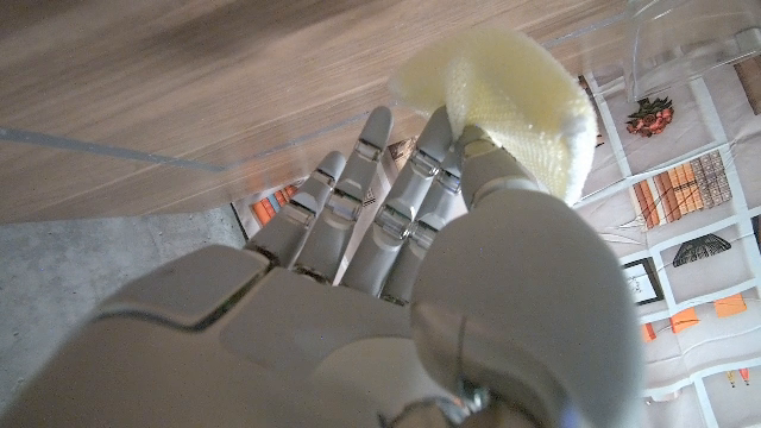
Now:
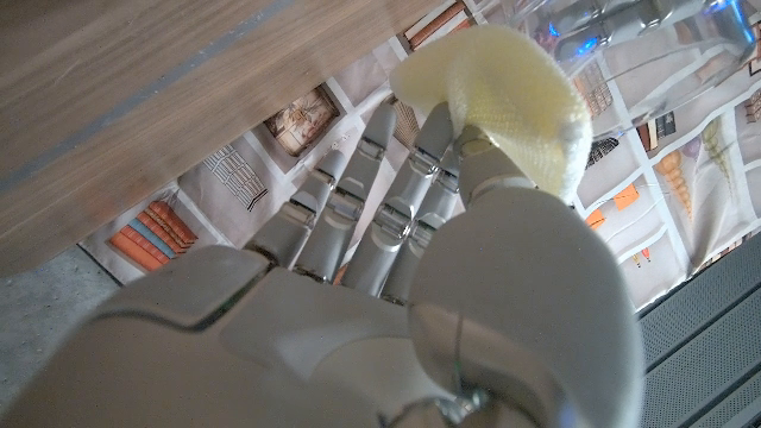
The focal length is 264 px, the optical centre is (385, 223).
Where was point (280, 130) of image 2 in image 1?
[399, 154]
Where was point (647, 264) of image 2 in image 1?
[744, 387]
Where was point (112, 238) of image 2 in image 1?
[254, 204]
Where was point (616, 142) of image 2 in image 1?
[728, 245]
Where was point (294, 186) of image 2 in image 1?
hidden
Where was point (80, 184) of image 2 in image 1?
[273, 165]
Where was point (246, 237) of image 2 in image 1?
hidden
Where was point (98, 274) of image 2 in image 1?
[232, 227]
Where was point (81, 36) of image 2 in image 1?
[356, 89]
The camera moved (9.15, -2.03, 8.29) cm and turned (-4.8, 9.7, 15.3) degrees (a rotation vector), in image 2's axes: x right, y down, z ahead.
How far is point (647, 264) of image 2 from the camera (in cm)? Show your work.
In image 1: (744, 387)
Lens distortion: small, but non-square pixels can throw off triangulation
Depth by eye ≈ 67.7 cm
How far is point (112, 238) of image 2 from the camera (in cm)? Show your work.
In image 1: (254, 204)
Lens distortion: small
With the camera's turn undone = (254, 204) rotated by (4.8, -9.7, -15.3) degrees = (189, 224)
Shift in x = 189 − 112 = 77 px
Pixels from centre = 189 − 385 = -196 px
Depth = (focal length × move right − pixels from centre × move ahead) ÷ shift = (264 × 9.15 − (-196) × 8.29) ÷ 77 = (2415.6 − (-1624.84)) ÷ 77 = 4040.44 ÷ 77 = 52.5 cm
